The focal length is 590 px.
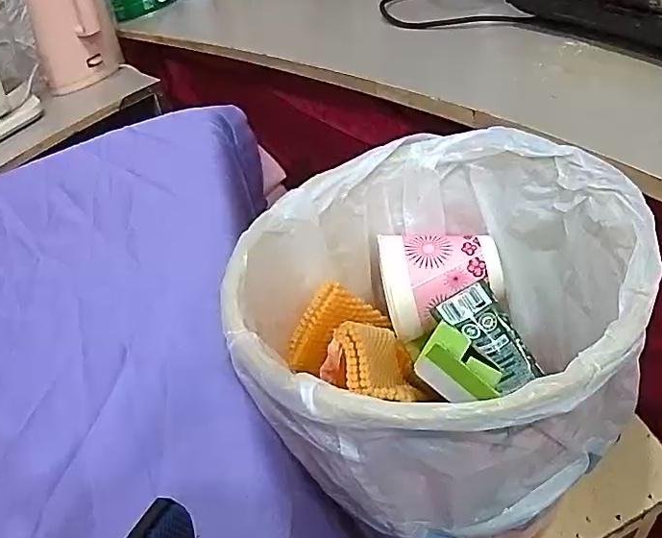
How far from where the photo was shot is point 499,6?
683 millimetres

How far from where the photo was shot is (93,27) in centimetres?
88.5

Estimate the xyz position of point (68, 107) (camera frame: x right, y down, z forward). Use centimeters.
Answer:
(-43.0, -26.6, 87.6)

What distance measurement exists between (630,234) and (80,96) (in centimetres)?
88.4

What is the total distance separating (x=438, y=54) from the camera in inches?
22.11

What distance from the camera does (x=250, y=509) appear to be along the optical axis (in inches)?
10.33

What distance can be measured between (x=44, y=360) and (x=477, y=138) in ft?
1.10

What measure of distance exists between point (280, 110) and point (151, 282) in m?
0.47

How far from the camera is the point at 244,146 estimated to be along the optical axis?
0.64 metres

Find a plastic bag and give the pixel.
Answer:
(585, 403)

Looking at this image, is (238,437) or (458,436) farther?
(238,437)

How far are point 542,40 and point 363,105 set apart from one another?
0.20 meters

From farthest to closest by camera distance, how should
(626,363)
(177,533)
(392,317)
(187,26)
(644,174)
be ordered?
(187,26) > (392,317) > (644,174) > (626,363) > (177,533)

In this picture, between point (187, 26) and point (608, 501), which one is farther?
point (187, 26)

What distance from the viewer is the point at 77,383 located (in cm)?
34.5

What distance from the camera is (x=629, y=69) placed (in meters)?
0.49

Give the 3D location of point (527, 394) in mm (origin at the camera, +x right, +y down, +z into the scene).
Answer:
(84, 54, 243)

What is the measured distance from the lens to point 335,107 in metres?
0.69
